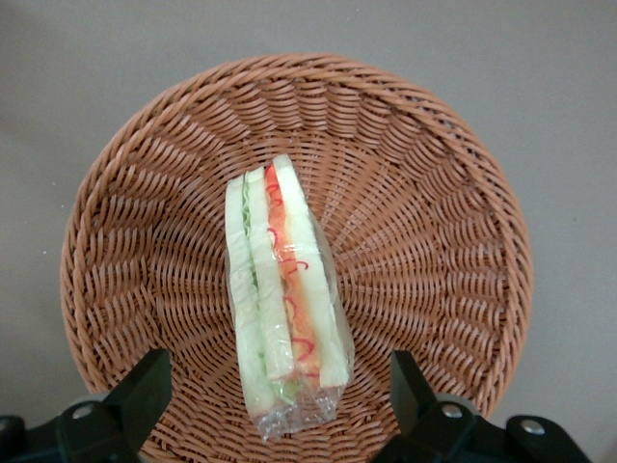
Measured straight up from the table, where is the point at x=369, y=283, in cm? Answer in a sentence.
It's 1.5 centimetres up.
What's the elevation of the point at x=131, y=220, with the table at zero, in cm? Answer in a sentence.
It's 2.9 centimetres up.
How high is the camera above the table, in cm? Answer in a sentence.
The camera is at 28.1 centimetres.
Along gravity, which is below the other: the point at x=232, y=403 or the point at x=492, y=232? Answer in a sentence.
It's the point at x=232, y=403.
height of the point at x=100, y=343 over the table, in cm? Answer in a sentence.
Its height is 4.3 centimetres.
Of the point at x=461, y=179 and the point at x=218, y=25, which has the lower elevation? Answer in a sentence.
It's the point at x=218, y=25.
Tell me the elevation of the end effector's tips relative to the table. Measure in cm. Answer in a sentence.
I'd estimate 12.5 centimetres.
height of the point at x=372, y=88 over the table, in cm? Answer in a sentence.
Its height is 5.9 centimetres.
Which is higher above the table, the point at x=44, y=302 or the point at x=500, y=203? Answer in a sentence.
It's the point at x=500, y=203.
